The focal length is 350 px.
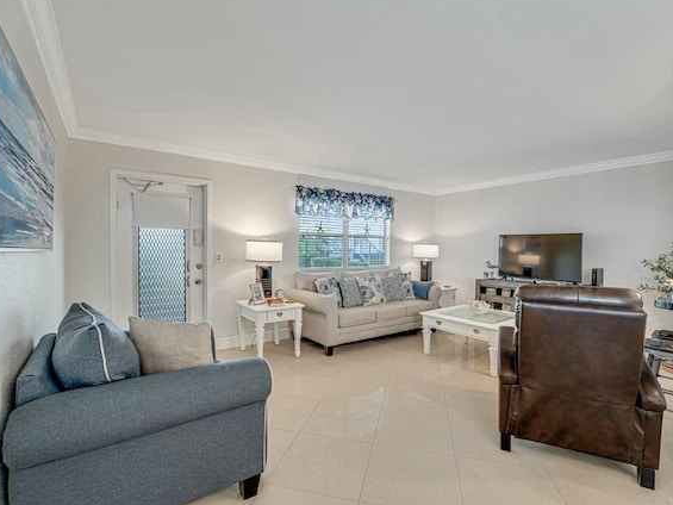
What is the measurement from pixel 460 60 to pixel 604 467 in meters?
2.53

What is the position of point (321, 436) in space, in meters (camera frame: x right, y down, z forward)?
(-0.10, 1.22, 2.32)

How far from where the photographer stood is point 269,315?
3.75 meters

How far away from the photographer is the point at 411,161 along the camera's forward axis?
176 inches

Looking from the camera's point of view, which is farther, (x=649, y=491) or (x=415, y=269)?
(x=415, y=269)

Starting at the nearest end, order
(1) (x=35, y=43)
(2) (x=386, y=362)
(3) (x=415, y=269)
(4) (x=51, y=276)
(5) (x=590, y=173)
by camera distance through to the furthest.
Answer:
1. (1) (x=35, y=43)
2. (4) (x=51, y=276)
3. (2) (x=386, y=362)
4. (5) (x=590, y=173)
5. (3) (x=415, y=269)

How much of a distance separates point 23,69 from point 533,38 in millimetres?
2496

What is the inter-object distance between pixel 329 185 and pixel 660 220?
13.2ft

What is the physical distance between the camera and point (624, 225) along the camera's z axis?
14.3ft

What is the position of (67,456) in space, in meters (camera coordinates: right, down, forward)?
(-0.98, 0.74, 1.26)

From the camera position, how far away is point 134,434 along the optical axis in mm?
1368

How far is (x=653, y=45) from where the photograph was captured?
6.47 feet

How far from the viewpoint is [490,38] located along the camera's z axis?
1.91m

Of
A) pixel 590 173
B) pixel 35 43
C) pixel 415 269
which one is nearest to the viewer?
pixel 35 43

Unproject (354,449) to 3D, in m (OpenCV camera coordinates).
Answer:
(0.11, 1.22, 2.18)

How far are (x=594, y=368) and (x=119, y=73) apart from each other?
3.40m

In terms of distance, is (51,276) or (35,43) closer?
(35,43)

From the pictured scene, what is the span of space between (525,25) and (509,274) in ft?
13.3

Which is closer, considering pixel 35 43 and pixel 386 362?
pixel 35 43

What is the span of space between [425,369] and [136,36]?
3533 mm

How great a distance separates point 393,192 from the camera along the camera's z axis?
234 inches

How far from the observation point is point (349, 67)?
220 cm

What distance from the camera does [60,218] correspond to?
2863 millimetres
